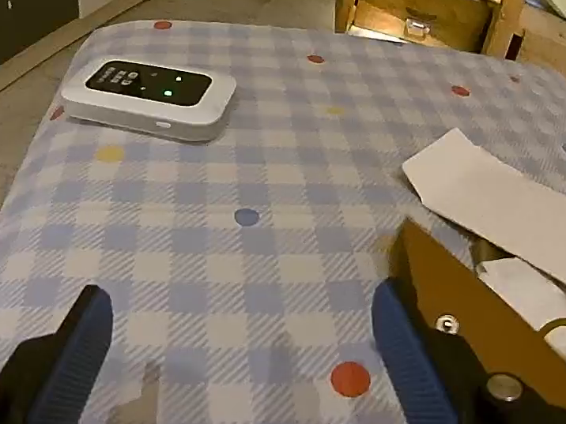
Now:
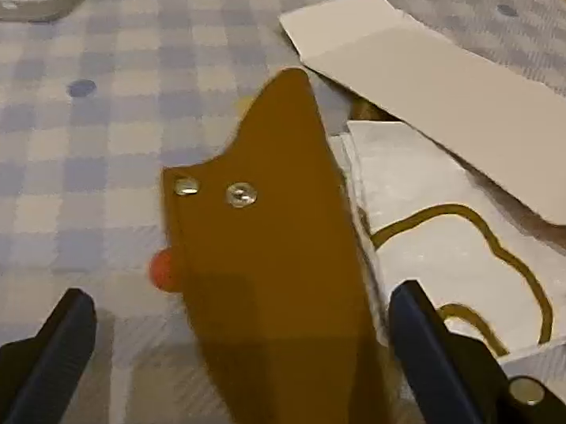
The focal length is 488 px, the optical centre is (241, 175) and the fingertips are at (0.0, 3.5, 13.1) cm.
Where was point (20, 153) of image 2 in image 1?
[199, 275]
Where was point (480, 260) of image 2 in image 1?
out of view
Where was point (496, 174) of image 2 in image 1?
out of view
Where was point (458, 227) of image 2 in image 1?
[565, 333]
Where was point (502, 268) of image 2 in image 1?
out of view
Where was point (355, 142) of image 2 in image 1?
[494, 279]
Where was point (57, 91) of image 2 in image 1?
[224, 218]
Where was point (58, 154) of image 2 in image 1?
[236, 278]
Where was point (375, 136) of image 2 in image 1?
[505, 274]
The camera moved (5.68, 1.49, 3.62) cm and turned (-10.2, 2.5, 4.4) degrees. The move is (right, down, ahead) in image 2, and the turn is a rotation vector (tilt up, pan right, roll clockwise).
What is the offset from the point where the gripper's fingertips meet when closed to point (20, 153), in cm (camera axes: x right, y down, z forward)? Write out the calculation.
Match in image 1: (199, 275)
Lens distortion: too large to triangulate
Depth by eye ≈ 16.5 cm
Right of the camera ≈ -8.1 cm
Down from the camera ≈ -0.8 cm
From the fingertips = (right, down, depth) − fingertips = (-8.1, -0.8, 16.5) − (0.0, 3.5, 13.1) = (-8.1, -4.3, 3.4) cm
Would the fingertips close on that exact spot? no
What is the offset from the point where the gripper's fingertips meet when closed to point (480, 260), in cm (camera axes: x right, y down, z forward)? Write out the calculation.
Match in image 1: out of view, so can't triangulate
Depth by eye ≈ 14.1 cm
Right of the camera ≈ 7.6 cm
Down from the camera ≈ 2.7 cm
From the fingertips = (right, down, depth) − fingertips = (7.6, 2.7, 14.1) − (0.0, 3.5, 13.1) = (7.6, -0.8, 1.0) cm
Would the fingertips close on that exact spot? no
